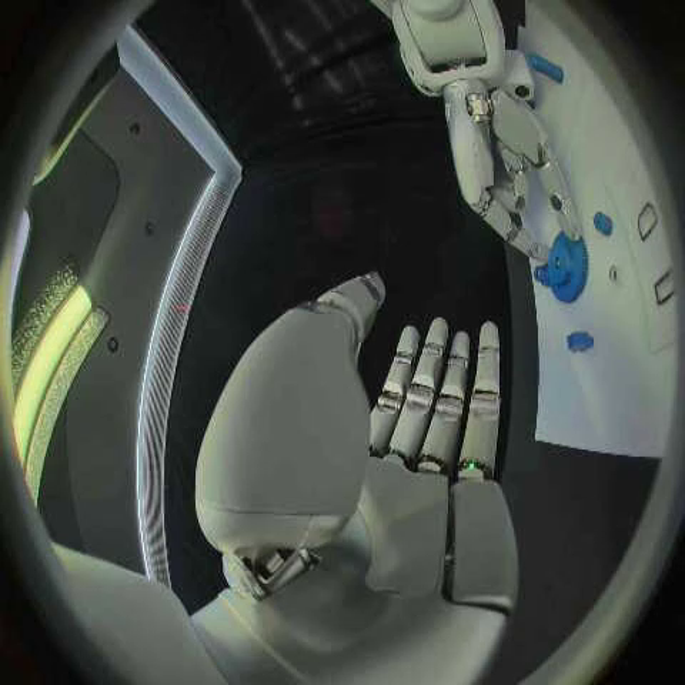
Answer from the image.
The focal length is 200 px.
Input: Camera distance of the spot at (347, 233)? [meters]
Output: Approximately 0.815 m.
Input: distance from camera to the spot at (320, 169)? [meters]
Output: Approximately 1.002 m.
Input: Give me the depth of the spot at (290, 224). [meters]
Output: Approximately 0.972 m.
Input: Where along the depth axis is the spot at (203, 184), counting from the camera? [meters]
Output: Approximately 1.186 m.
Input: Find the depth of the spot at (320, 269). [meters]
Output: Approximately 0.826 m.
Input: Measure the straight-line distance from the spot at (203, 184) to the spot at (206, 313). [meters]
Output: Approximately 0.992 m.
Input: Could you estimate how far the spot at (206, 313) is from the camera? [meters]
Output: Approximately 1.082 m.
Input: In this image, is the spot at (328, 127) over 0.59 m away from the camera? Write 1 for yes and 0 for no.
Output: 1
